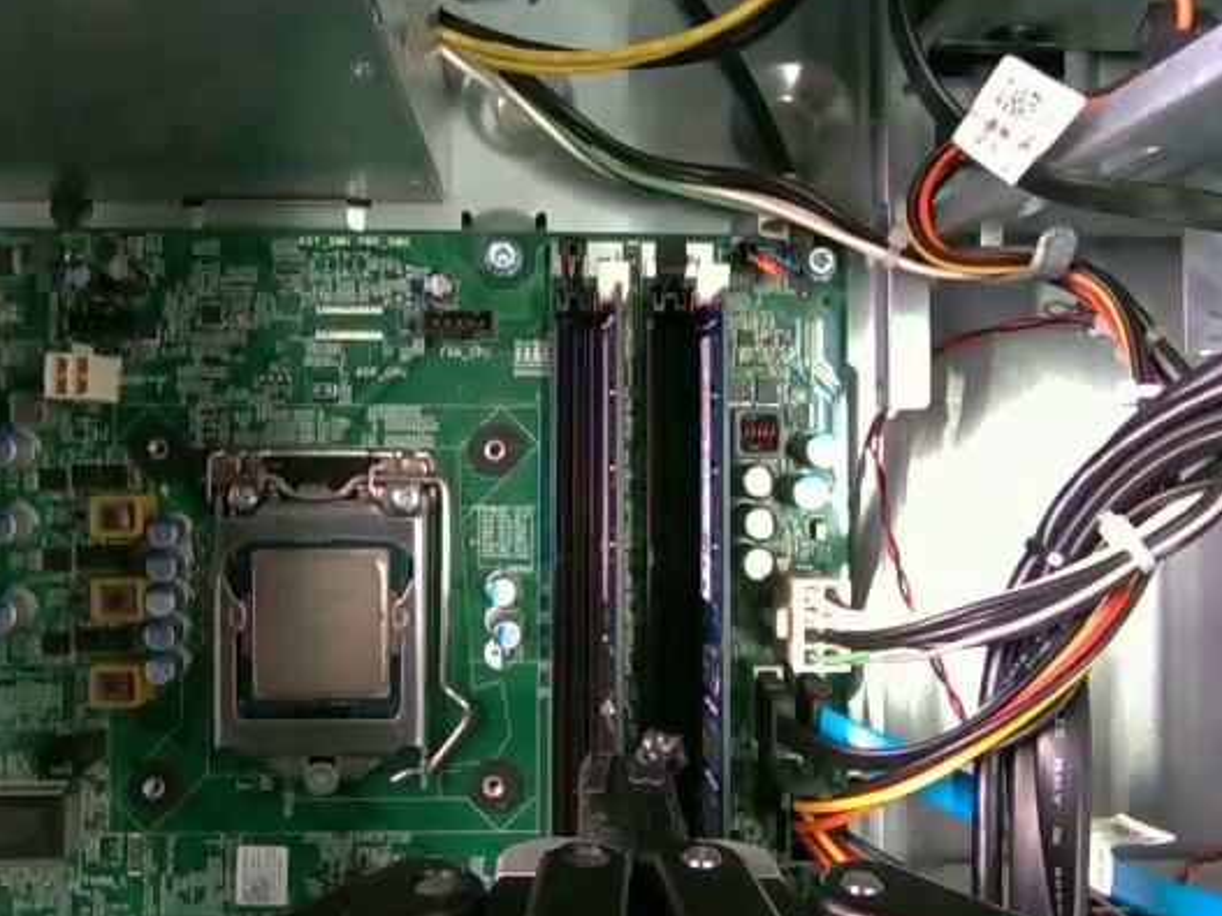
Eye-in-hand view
Before grasping, the arm should get the metal processor socket into the image centre. Should the camera yaw right or left?
Answer: Left.
If the metal processor socket must leave the photo by the nearest side, which way does it travel, right or left?
Answer: Left.
